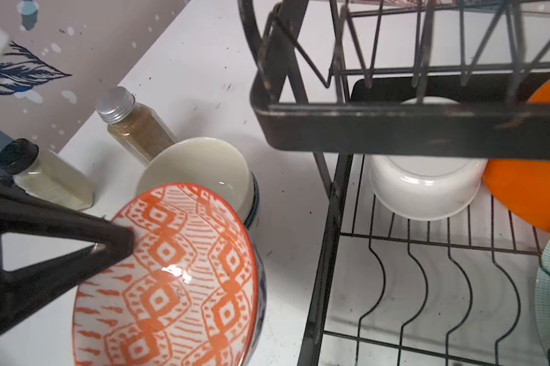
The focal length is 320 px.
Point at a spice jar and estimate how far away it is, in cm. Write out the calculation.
Position in the image: (138, 128)
Edges: (117, 140), (150, 108)
Span in the image = √((150 − 117)² + (140 − 108)²) = 46 px
Real span ≈ 5.3 cm
Distance = focal length × real span ÷ span in the image = 320 × 5.3 ÷ 46 = 36.9 cm
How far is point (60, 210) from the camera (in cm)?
17.1
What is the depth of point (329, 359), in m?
0.29
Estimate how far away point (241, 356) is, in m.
0.17
